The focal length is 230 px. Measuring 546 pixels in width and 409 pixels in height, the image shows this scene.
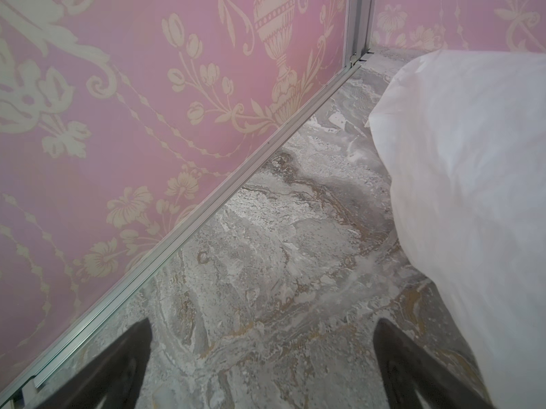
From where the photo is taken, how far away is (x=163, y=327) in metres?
0.193

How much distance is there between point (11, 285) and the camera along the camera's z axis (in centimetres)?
19.4

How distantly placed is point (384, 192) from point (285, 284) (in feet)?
0.433

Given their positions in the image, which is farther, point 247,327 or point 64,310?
point 64,310

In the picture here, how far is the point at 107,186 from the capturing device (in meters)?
0.223

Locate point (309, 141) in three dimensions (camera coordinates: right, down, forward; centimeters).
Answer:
(4.6, -7.6, 29.8)

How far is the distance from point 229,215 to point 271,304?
0.330ft

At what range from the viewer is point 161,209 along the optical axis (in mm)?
283

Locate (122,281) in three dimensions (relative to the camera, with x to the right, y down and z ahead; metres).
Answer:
(-0.174, 0.083, 0.258)

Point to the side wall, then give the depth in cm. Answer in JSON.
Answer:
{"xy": [78, 141], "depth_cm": 19.0}

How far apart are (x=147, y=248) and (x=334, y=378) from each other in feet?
0.819

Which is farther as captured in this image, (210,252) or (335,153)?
(335,153)

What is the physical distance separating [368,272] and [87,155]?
0.264m

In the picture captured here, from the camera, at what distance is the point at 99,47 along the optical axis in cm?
17.5

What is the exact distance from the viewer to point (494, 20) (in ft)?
1.107

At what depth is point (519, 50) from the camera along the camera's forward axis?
1.115 ft

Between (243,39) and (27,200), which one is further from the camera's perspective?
(243,39)

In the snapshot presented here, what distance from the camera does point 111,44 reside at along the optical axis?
0.180 m
